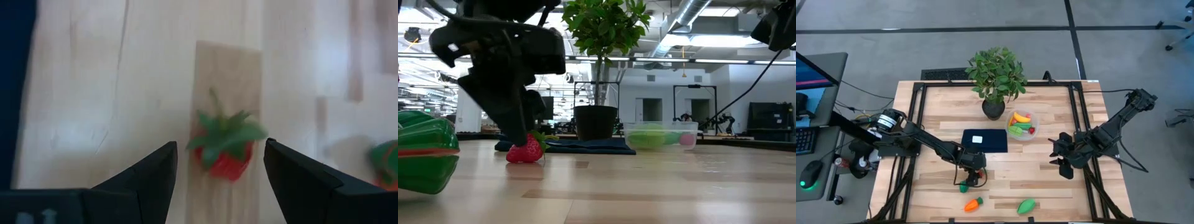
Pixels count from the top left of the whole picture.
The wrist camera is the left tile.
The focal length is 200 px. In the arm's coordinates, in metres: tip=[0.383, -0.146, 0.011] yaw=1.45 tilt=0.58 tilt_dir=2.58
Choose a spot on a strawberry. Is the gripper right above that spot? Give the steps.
Strawberry: pixel (225, 149)
Spot straight below the gripper: (219, 149)
Error right in the picture ≈ -0.002 m
Error up in the picture ≈ 0.000 m
Picture right, in the arm's axes = (cos(yaw), sin(yaw)) = (cos(1.45), sin(1.45)) = (0.121, 0.993)
Picture up, in the arm's axes = (-sin(yaw), cos(yaw)) = (-0.993, 0.121)
Move = error right · picture right + error up · picture up = -0.002 · (0.121, 0.993) + 0.000 · (-0.993, 0.121) = (0.000, -0.002) m
New position = tip + move = (0.383, -0.146) + (0.000, -0.002) = (0.383, -0.148) m
Distance to move = √(0.000² + (-0.002)²) = 0.002 m
Lined up (within 0.02 m)? 0.002 < 0.02, so yes
